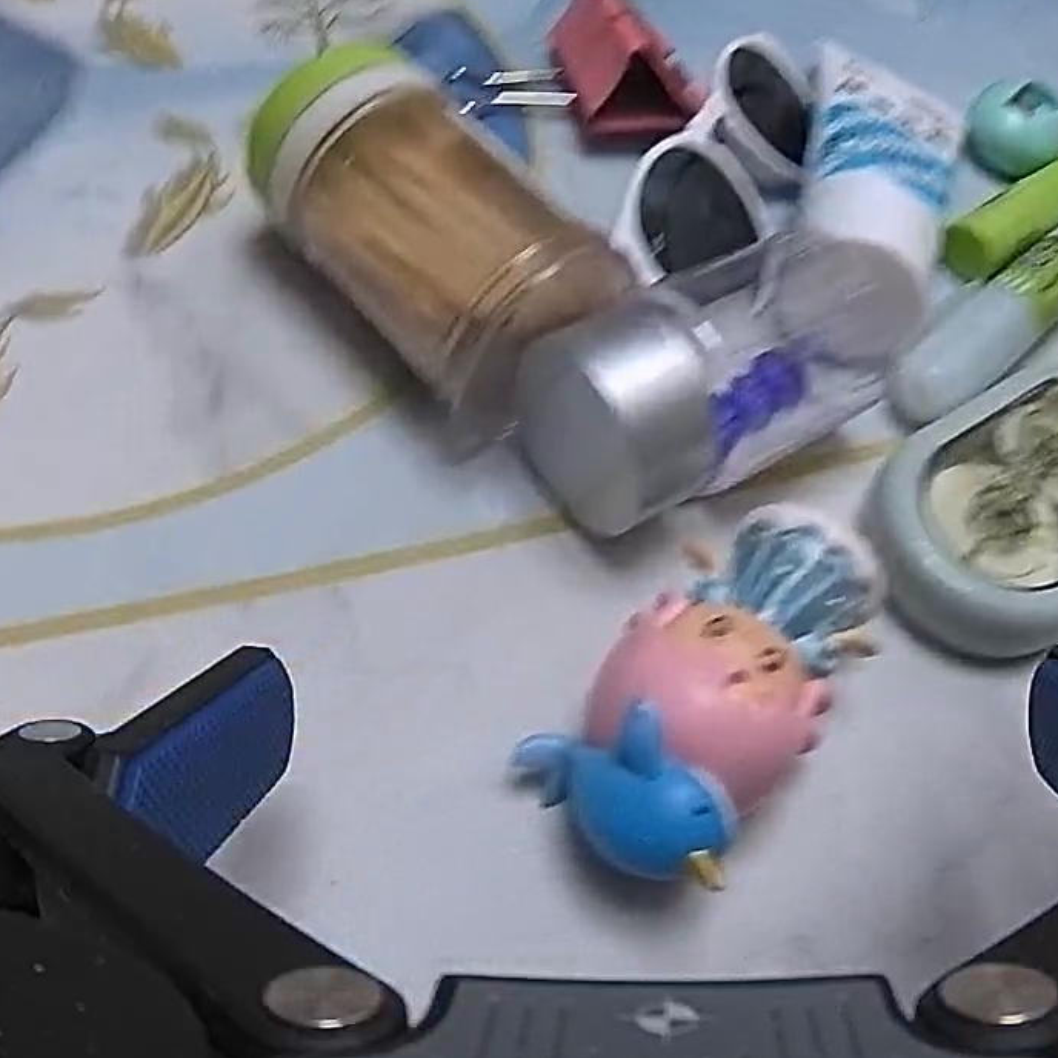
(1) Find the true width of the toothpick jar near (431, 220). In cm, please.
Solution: 4.3
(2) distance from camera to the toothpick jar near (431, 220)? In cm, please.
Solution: 21.3
